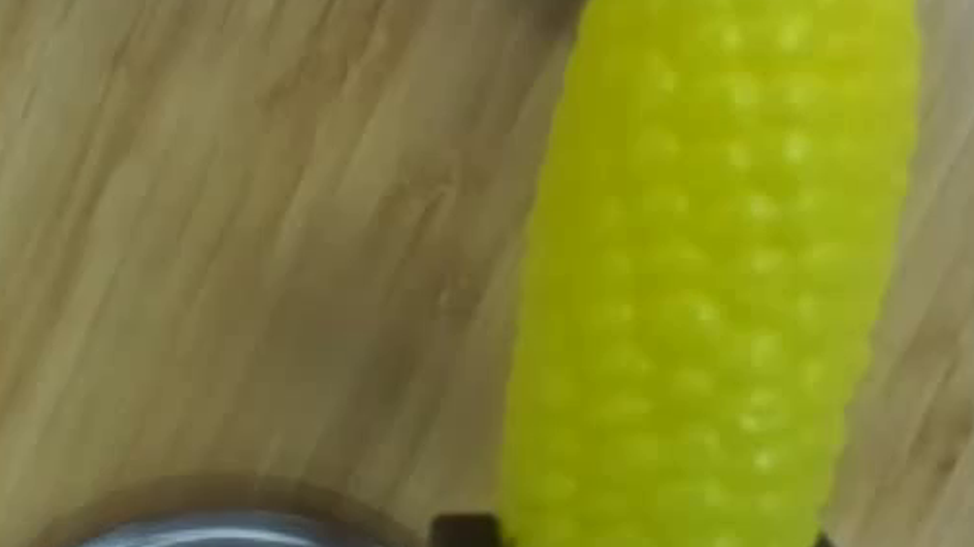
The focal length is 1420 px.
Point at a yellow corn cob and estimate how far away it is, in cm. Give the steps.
Position in the image: (711, 237)
Endpoints: (520, 314), (852, 392)
Apparent span = sqrt((852 - 520)^2 + (392 - 314)^2) = 341 px
Real span: about 3.4 cm
Depth = focal length * real span / apparent span = 1420 * 3.4 / 341 = 14.2 cm
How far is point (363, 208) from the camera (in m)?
0.253
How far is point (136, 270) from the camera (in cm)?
26.0
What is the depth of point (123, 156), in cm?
25.8
